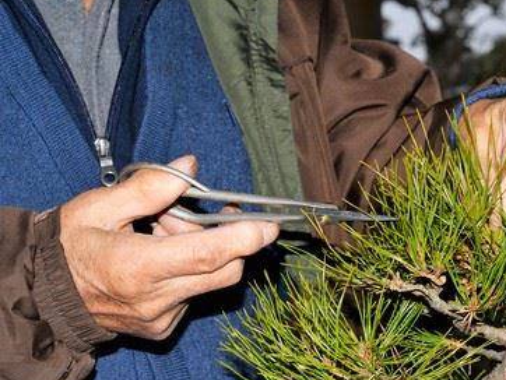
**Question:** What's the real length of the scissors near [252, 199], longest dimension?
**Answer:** 18.5 centimetres

